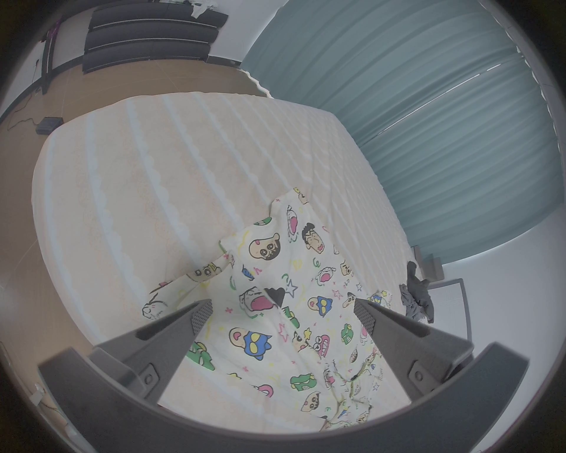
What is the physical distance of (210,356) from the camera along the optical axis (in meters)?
0.138

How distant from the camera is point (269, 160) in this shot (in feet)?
1.076

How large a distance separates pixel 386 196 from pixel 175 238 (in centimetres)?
132.7

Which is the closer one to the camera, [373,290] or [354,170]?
[373,290]

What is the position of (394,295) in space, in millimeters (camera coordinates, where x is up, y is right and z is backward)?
(-306, 498, -554)

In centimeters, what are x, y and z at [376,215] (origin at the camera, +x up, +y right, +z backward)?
(5.8, 47.4, -69.8)

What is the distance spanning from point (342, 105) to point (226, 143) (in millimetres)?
1429

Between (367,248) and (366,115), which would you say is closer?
(367,248)

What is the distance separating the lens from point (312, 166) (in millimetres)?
432

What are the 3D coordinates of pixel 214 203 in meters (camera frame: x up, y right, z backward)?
(0.035, -0.101, -0.214)

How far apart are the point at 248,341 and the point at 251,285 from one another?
0.074m

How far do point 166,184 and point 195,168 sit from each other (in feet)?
0.176

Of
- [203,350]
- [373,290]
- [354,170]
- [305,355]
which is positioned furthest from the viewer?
[354,170]

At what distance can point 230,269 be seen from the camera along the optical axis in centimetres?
19.0

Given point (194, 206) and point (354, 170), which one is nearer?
point (194, 206)

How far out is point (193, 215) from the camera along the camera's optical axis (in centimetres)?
18.9

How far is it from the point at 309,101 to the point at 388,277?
1.629 meters

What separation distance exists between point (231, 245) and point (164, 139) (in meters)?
0.209

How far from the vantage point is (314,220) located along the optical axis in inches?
13.42

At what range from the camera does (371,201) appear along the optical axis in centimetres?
71.6

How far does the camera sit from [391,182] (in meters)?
1.247

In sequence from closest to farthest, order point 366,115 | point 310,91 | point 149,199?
point 149,199
point 366,115
point 310,91

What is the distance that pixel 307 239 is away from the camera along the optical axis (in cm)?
29.3
